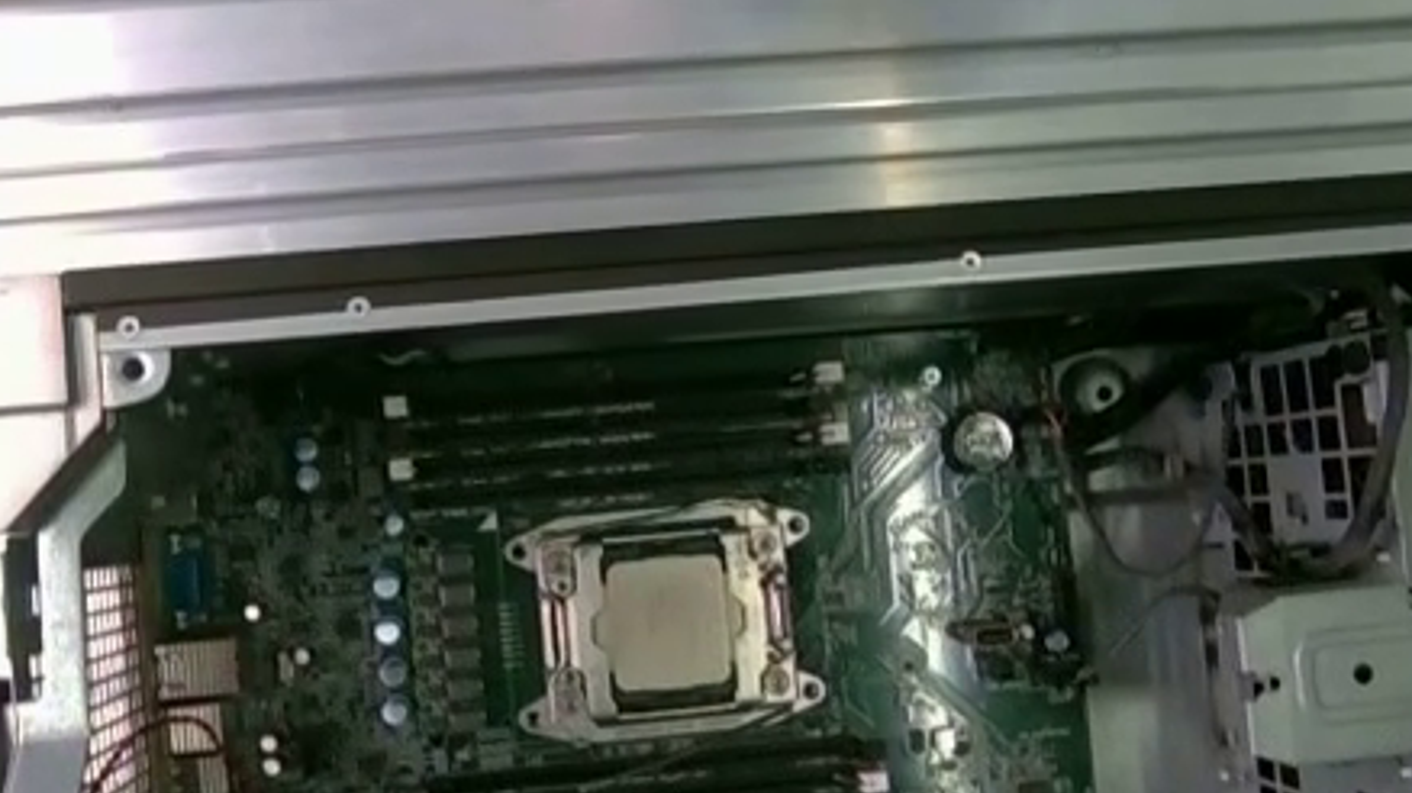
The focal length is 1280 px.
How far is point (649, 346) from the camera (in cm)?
43.1
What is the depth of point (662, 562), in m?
0.42
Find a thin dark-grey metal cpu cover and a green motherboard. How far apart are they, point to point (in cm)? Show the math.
Thin dark-grey metal cpu cover: pixel (784, 633), depth ~ 42.2 cm
Green motherboard: pixel (897, 639), depth ~ 43.0 cm
Gap across the image ~ 4.0 cm
Depth gap = 43.0 - 42.2 = 0.8 cm
Total distance = sqrt(gap across the image**2 + depth gap**2) = sqrt(4.0**2 + 0.8**2) = 4.1 cm
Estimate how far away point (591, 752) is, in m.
0.42
